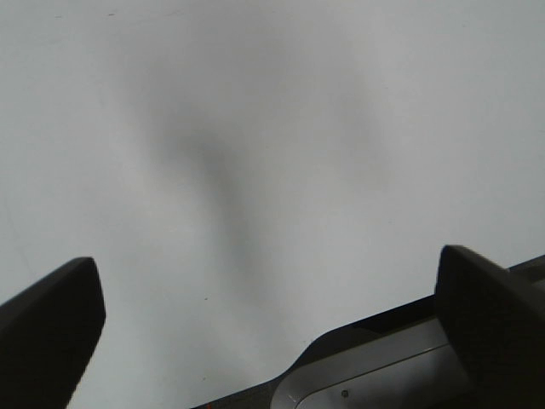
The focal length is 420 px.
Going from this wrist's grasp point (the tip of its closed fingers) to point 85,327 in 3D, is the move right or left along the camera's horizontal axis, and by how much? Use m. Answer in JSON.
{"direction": "left", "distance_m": 0.048}

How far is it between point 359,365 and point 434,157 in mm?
331

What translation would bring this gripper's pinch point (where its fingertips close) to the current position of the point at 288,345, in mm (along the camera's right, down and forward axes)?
(13, 90, 201)

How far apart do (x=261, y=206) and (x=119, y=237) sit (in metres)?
0.10

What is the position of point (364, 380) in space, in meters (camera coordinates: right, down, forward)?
(0.118, 0.244, 0.532)

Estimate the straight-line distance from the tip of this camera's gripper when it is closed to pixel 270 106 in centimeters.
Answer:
18.7

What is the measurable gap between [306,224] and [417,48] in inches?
5.69

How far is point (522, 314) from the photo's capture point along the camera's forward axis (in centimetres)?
8.6

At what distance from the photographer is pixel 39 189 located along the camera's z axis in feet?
0.91

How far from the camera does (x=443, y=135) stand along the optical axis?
306 mm

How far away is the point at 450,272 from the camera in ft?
0.37

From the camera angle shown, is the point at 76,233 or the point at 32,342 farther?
the point at 76,233

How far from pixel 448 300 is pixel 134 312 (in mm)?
243

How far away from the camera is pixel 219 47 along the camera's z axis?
0.905 ft

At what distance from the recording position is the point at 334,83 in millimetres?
289

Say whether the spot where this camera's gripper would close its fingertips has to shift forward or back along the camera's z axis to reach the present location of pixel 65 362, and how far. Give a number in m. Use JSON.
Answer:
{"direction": "back", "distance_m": 0.019}

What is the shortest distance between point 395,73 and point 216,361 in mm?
246

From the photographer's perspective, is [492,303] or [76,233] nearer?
[492,303]

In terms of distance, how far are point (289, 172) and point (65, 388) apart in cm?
21.4

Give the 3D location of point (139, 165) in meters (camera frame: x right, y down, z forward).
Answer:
(-0.089, -0.014, 0.284)

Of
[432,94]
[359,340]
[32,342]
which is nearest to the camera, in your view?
[32,342]

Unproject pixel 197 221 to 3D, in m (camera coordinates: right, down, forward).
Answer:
(-0.051, 0.025, 0.296)

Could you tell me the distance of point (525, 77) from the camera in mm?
306

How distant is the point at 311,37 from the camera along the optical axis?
0.925ft

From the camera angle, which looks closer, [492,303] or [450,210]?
[492,303]

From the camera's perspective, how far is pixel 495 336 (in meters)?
0.10

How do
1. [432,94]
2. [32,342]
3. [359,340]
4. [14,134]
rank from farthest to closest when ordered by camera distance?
1. [359,340]
2. [432,94]
3. [14,134]
4. [32,342]
